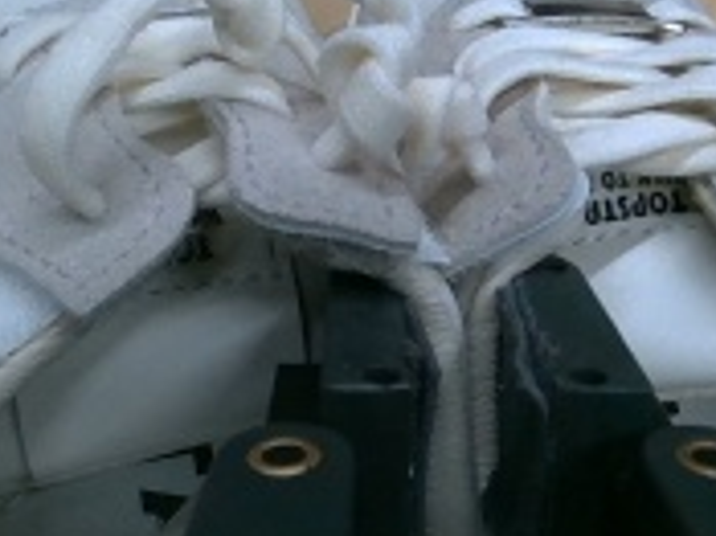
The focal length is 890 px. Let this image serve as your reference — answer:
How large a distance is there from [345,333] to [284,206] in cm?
1.5

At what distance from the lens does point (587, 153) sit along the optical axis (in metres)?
0.101

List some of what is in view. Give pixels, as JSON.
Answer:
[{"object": "laces", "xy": [374, 83]}]

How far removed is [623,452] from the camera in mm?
76

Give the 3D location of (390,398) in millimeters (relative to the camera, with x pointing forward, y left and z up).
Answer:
(76, -3, -11)

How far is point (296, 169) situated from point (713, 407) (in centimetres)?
5.9

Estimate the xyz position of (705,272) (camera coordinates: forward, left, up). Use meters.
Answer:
(0.103, -0.040, 0.000)

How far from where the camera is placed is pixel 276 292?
0.099 meters

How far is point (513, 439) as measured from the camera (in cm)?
8.4

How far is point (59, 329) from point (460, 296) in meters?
0.041

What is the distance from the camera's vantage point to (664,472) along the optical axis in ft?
0.227

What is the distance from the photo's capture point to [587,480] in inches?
2.99

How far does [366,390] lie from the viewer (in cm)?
7.6

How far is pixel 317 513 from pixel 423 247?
3.6cm

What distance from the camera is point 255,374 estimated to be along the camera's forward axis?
3.87 inches
